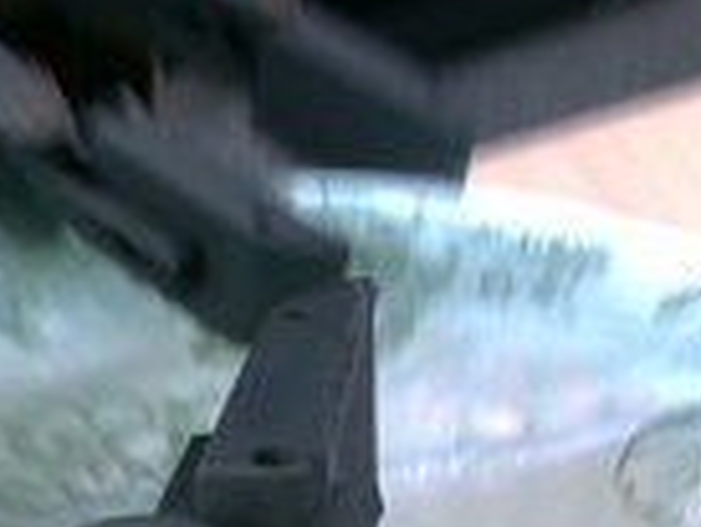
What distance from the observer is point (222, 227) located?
152 millimetres

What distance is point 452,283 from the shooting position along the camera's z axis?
0.182 m

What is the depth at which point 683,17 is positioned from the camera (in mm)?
1698

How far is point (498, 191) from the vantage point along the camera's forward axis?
553 mm

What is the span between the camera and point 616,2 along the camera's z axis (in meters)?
1.745

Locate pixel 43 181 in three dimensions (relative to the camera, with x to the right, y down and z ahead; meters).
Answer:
(-0.043, -0.011, 0.161)

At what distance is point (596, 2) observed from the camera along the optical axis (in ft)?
5.665

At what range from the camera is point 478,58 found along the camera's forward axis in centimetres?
168.5

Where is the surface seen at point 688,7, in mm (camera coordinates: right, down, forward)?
(533, -401, 1716)

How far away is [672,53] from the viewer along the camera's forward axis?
1643mm

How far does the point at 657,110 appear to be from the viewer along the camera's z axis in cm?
58.0

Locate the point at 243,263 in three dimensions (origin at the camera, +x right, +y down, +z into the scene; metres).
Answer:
(-0.014, 0.000, 0.152)
